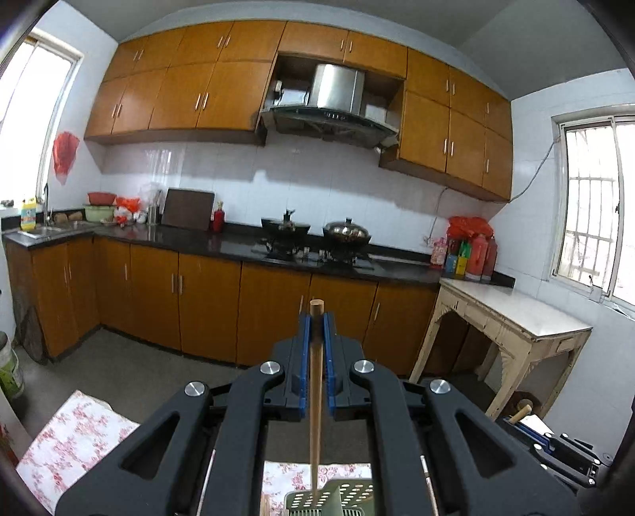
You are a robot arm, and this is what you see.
Hey, which is nearer the camera, the spot at pixel <406, 251> or the spot at pixel <233, 66>?
(1) the spot at pixel <233, 66>
(2) the spot at pixel <406, 251>
Answer: 1
Please determine whether the spot at pixel <307, 100> is closer to the camera than the spot at pixel <317, 199>.
(1) No
(2) Yes
Answer: 2
Depth to the spot at pixel <164, 90>, please.
(1) 1.18 meters
(2) 4.86 meters
(3) 2.40 meters
Answer: 1
the depth at the spot at pixel <216, 180>?
(1) 1.04 meters
(2) 1.72 meters
Answer: 2
At what distance from the camera does the spot at pixel <463, 183> appear?
(1) 11.53 meters
(2) 3.07 meters
(3) 5.95 meters
(4) 1.58 meters
Answer: 4
What is the Euclidean distance between the spot at pixel <216, 180> and the spot at pixel <307, 100>?
(1) 1.32 meters
(2) 0.90 meters
Answer: 2
